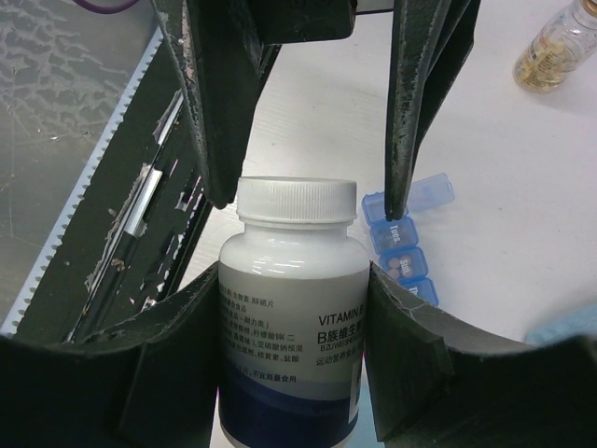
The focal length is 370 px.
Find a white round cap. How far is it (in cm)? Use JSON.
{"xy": [272, 200], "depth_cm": 10.1}
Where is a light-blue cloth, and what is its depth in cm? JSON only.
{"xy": [576, 322], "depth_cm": 30.2}
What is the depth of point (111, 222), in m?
0.354
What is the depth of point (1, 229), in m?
0.357
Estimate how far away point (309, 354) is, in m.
0.101
